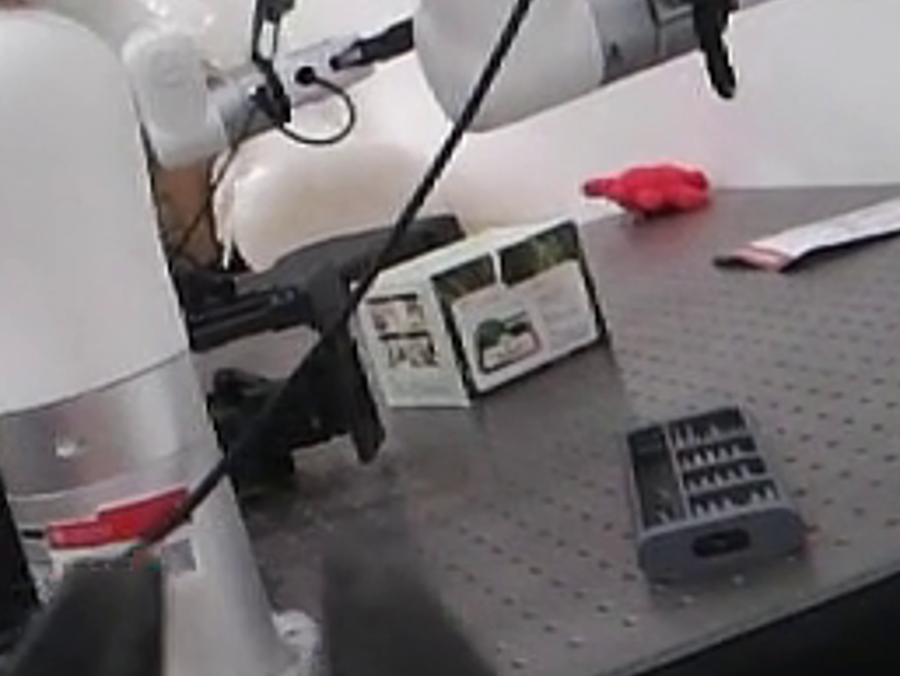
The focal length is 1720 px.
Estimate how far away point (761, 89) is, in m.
1.554
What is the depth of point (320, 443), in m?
1.098
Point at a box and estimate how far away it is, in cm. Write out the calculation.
Location: (471, 316)
Endpoints: (451, 247), (503, 385)
Size in the image = sqrt((503 - 451)^2 + (385 - 247)^2) = 147 px
True size ≈ 9.1 cm
Depth = focal length * true size / size in the image = 1720 * 9.1 / 147 = 106.5 cm
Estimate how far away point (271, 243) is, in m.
2.053
